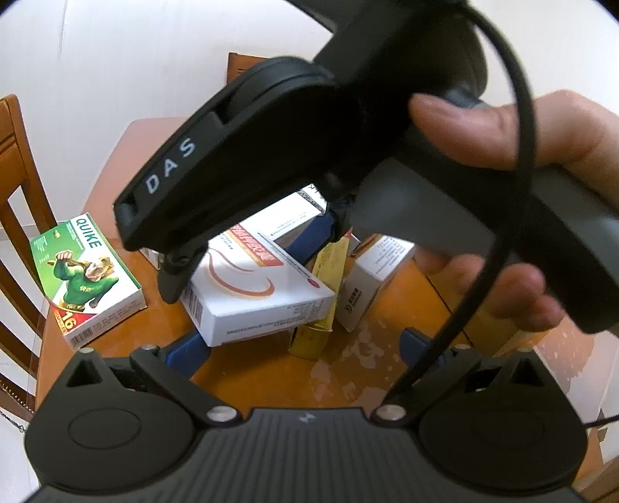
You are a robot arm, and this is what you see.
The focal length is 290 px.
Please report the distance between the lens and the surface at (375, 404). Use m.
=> 0.183m
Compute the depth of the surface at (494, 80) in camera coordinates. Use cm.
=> 109.0cm
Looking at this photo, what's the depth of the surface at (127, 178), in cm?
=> 32.7cm
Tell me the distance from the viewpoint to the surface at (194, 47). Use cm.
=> 82.9cm
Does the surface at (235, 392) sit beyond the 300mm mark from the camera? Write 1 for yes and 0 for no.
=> 0
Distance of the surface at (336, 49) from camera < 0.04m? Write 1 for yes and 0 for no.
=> 0
